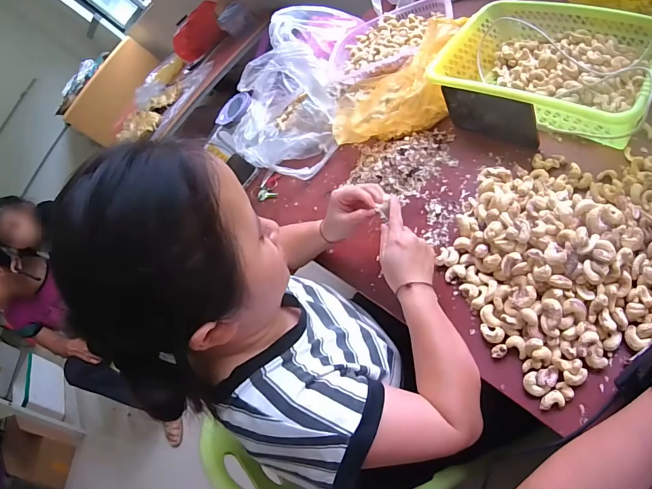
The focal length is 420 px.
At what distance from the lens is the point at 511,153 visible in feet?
1.708

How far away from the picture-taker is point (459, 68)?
0.600 metres

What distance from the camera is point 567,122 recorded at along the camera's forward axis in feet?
1.473

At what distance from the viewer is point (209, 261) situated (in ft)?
0.958

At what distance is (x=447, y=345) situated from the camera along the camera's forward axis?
0.396m

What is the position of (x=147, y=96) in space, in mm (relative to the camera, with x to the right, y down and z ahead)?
(-914, -801, 1950)

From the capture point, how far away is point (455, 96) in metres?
0.590

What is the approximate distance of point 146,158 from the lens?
0.277 m

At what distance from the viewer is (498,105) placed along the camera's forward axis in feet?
1.945

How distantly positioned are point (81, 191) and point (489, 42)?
0.651m

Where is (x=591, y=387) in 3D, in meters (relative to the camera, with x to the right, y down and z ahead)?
(0.251, 0.123, 0.316)

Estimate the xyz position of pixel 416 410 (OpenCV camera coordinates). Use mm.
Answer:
(90, 159, 377)

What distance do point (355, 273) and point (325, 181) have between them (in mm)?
223

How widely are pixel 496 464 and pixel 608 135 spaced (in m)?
0.416

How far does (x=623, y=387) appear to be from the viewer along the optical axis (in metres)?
0.275
